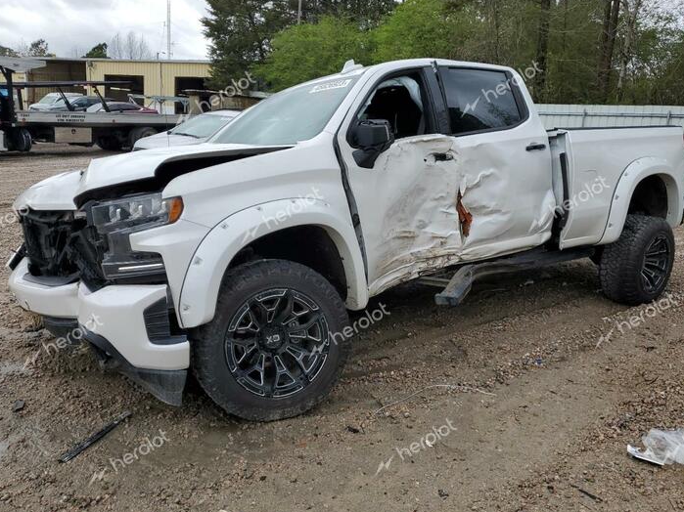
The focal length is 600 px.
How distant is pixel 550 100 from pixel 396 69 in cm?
1990

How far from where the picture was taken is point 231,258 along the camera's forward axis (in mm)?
3068

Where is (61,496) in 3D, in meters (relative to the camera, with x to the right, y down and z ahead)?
(-1.28, 1.10, 2.78)

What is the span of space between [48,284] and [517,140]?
3.33m

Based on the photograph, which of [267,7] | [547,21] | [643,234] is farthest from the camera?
[267,7]

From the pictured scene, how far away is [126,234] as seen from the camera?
9.68 ft

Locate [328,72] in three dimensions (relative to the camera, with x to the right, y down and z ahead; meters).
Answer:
(-0.71, -9.65, 31.74)

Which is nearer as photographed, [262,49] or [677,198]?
[677,198]

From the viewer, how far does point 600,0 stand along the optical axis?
1936 cm

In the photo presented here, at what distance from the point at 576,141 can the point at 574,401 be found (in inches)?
85.8

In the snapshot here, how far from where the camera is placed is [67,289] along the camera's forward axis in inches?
129

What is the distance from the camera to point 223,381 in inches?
122

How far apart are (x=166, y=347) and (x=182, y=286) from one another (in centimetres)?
30

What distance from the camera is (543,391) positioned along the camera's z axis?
3.79 meters

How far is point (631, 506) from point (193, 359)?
2.19m

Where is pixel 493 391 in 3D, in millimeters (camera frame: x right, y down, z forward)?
(959, 856, 3791)

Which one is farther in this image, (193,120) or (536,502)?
(193,120)

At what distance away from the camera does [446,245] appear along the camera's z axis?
4.15 meters

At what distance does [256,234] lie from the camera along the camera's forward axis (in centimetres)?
315

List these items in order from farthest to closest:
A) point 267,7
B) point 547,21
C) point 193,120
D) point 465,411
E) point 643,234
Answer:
point 267,7
point 547,21
point 193,120
point 643,234
point 465,411

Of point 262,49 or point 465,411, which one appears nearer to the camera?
point 465,411

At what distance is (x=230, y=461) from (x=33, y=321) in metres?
2.67

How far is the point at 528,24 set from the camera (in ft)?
65.5
